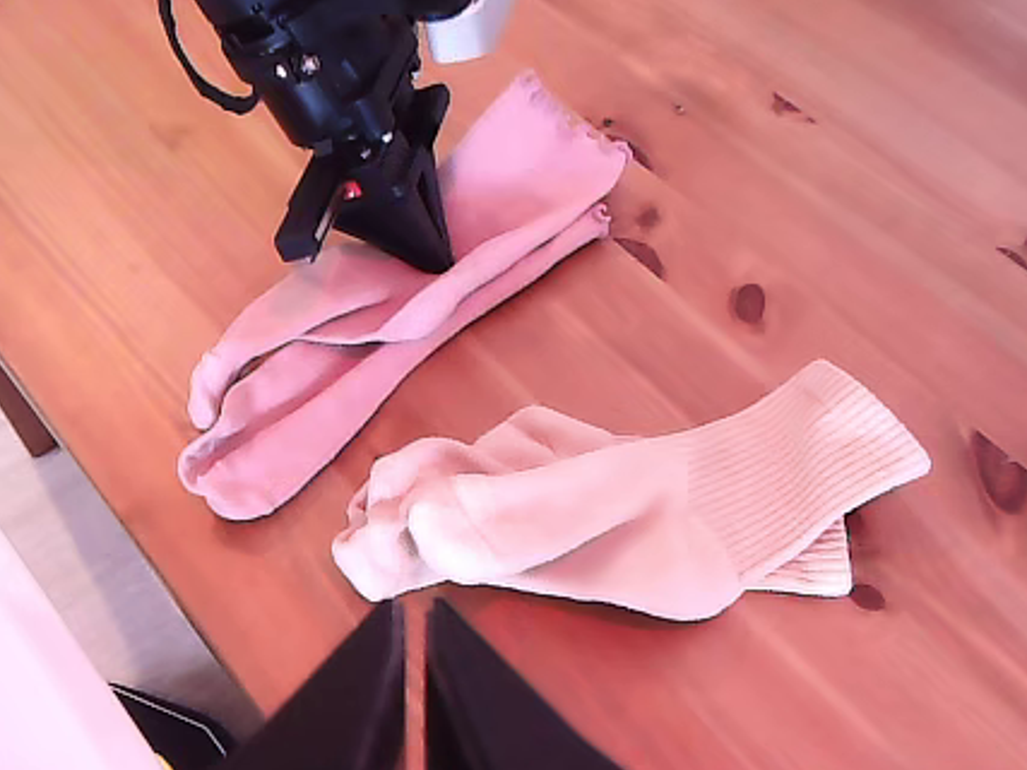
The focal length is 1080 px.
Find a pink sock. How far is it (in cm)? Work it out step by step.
Position in the image: (660, 525)
Edges: (338, 559), (927, 463)
Span in the image = sqrt((927 - 338)^2 + (559 - 463)^2) = 597 px
Actual span ≈ 23.6 cm
Depth = focal length * actual span / span in the image = 1080 * 23.6 / 597 = 42.7 cm
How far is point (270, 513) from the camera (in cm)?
46.2
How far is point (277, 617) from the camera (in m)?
0.438
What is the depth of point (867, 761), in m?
0.407
